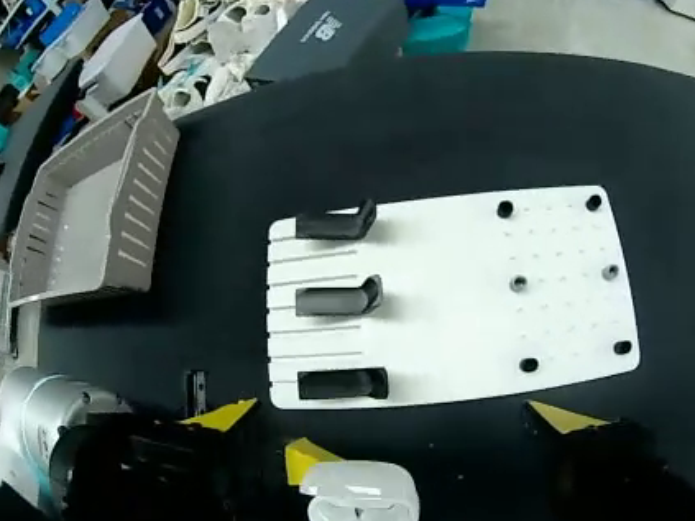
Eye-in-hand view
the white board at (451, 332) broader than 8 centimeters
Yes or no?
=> Yes.
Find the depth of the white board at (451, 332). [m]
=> Depth: 0.251 meters.
